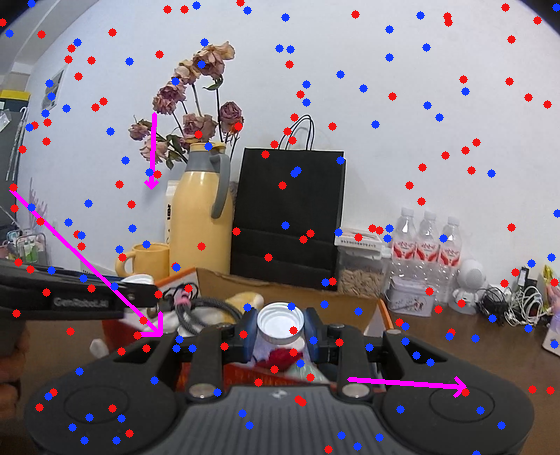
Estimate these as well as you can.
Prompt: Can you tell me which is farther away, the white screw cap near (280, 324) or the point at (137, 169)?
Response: the point at (137, 169)

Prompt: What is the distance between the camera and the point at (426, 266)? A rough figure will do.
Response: about 22 inches

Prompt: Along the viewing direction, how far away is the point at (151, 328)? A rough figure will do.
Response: about 11 inches

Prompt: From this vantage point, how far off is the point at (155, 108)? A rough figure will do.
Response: about 22 inches

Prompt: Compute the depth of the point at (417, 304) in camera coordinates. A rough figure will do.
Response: about 20 inches

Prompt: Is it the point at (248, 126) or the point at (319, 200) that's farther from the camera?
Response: the point at (248, 126)

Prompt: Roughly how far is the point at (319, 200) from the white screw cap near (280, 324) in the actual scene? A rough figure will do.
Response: about 18 inches

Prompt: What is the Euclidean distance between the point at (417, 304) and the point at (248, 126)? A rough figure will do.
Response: about 25 inches

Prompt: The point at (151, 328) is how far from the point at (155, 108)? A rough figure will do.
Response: about 23 inches

